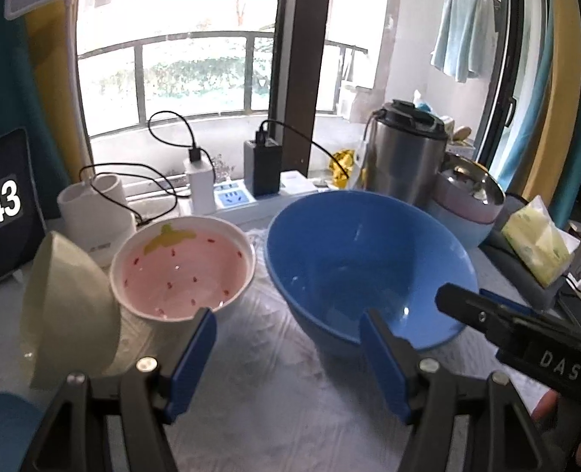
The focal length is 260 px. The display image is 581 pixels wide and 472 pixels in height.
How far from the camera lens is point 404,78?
180.6cm

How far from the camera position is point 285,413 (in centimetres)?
15.6

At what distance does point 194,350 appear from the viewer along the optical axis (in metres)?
0.082

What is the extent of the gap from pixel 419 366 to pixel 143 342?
208mm

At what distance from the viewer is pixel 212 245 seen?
0.787 ft

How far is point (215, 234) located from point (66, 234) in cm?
23.7

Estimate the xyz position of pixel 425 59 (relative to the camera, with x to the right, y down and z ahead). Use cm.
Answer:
(119.6, -156.6, 170.8)

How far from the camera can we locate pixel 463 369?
0.182 meters

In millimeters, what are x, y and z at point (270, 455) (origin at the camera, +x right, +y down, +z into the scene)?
(-13, 146, 130)

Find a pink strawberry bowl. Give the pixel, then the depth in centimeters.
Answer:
[184, 270], 23.8 centimeters

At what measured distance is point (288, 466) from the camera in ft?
0.406

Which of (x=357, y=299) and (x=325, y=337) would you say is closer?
(x=325, y=337)

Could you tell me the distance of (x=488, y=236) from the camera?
0.314 metres

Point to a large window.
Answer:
(184, 56)

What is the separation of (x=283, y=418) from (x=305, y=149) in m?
0.448

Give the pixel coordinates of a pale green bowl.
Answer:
(68,305)

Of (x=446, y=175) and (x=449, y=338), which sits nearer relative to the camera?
(x=449, y=338)

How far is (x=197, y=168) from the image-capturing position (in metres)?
0.267

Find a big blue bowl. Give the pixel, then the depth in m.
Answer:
[369, 262], 0.255 m

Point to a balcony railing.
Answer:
[201,43]

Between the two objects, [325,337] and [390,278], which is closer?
[325,337]

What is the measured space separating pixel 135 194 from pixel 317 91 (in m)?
0.349
